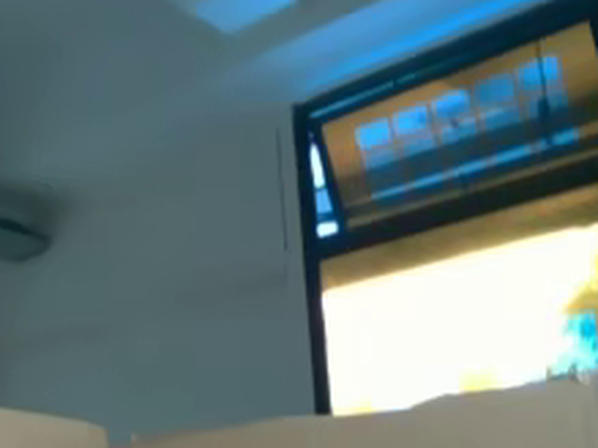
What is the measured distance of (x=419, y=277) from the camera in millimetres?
3294

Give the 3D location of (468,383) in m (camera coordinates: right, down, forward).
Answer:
(0.589, 0.561, 3.085)

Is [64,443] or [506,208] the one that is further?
[506,208]

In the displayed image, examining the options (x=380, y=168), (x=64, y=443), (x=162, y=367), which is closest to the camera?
(x=64, y=443)

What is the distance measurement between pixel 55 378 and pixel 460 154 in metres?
2.133

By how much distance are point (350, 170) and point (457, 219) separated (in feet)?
1.681

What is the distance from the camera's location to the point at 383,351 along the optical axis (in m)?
3.305

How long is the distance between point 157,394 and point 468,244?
1.445 meters

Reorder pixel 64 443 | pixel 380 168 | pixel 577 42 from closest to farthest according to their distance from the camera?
1. pixel 64 443
2. pixel 577 42
3. pixel 380 168

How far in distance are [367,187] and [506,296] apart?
0.726 metres

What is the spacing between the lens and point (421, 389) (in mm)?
3172

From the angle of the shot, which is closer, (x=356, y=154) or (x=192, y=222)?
(x=356, y=154)

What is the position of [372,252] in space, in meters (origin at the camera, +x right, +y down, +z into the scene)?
(0.281, 0.115, 3.432)

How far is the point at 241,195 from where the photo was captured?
3.672 metres

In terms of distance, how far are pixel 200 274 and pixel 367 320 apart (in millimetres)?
762

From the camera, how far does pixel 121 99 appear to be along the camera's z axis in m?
3.803

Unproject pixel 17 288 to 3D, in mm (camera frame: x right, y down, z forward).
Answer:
(-1417, 326, 4408)

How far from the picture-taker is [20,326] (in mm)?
4325

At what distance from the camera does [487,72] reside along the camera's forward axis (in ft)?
10.850

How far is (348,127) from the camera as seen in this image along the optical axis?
3601mm

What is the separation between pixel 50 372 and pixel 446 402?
3.433 meters

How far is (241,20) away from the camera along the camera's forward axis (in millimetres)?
3334

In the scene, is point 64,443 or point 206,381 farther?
point 206,381
